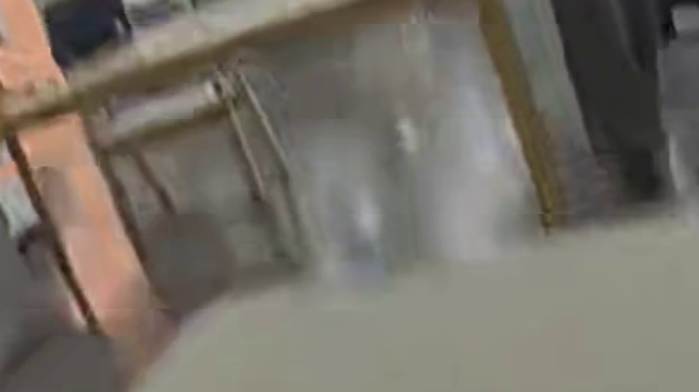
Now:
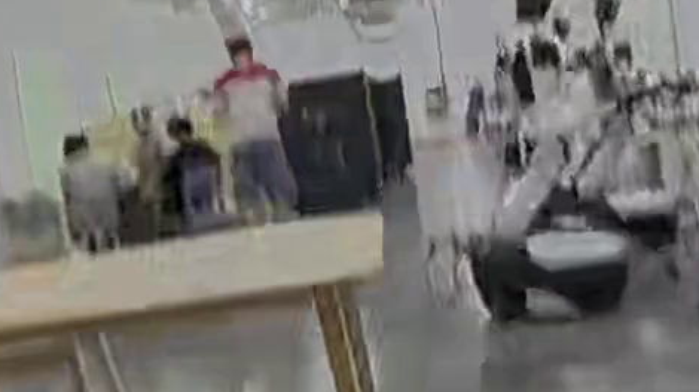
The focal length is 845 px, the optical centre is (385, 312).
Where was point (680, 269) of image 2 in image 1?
out of view
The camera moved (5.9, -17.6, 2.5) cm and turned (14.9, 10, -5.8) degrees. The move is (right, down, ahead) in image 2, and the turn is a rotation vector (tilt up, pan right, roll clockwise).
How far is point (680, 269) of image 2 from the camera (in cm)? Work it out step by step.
Same point in image 1: out of view, so can't triangulate
Estimated depth: about 420.3 cm
